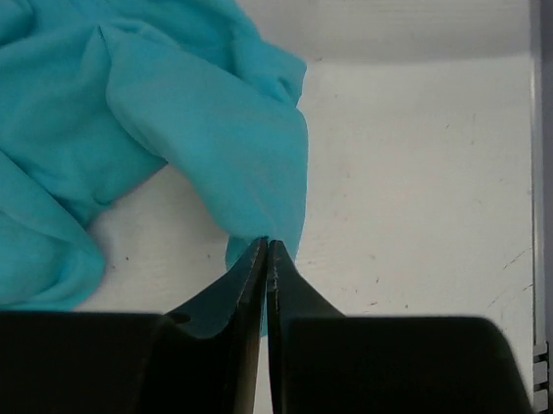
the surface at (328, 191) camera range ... 278 millimeters
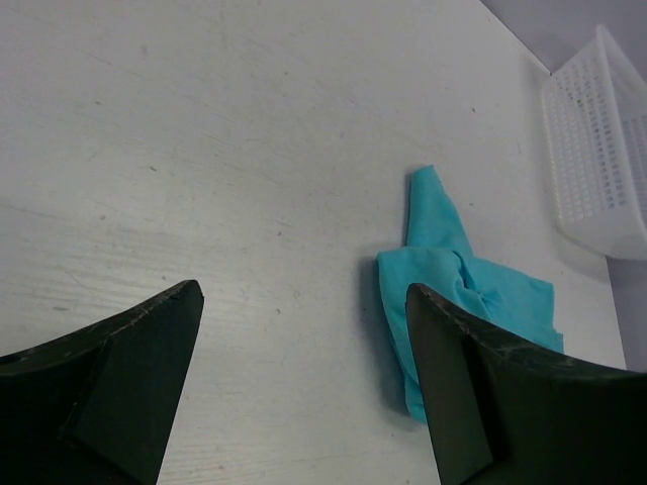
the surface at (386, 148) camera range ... 384 millimeters
